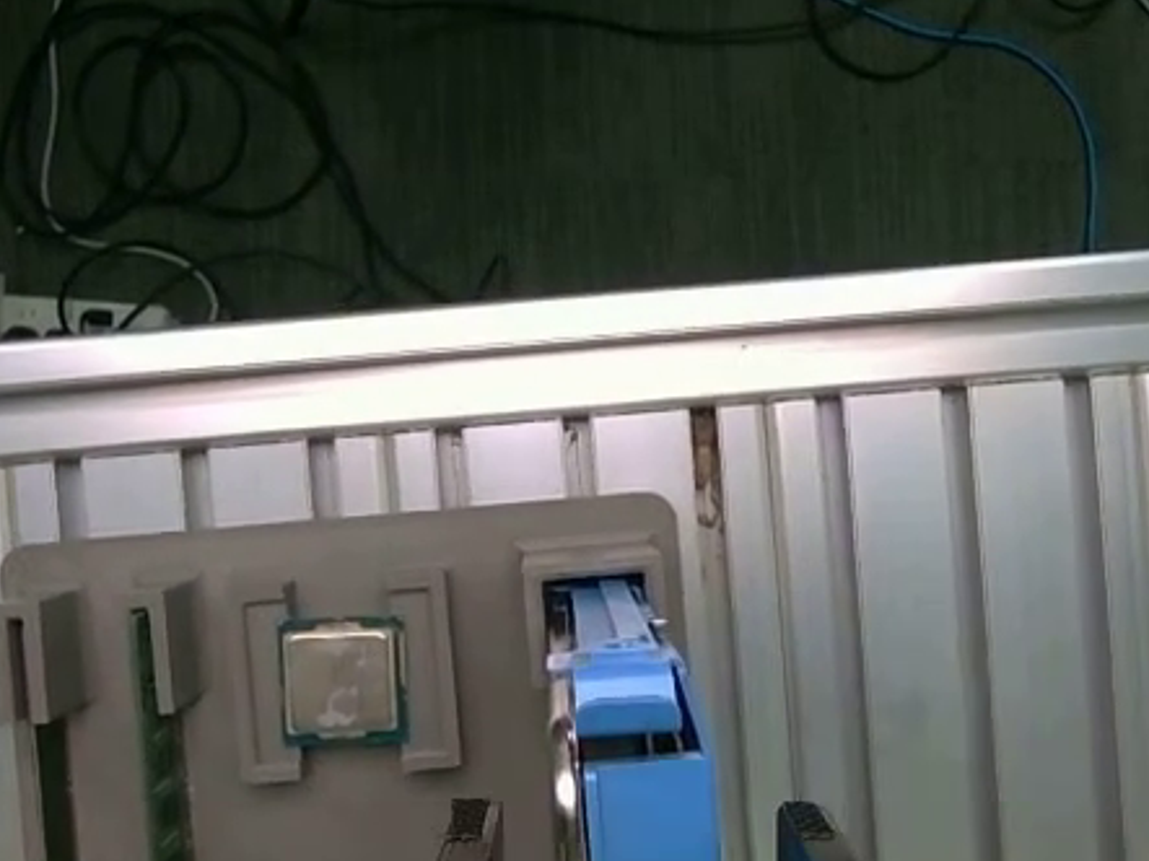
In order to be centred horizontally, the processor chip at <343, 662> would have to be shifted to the right.
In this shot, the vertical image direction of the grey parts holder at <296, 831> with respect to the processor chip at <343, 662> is down.
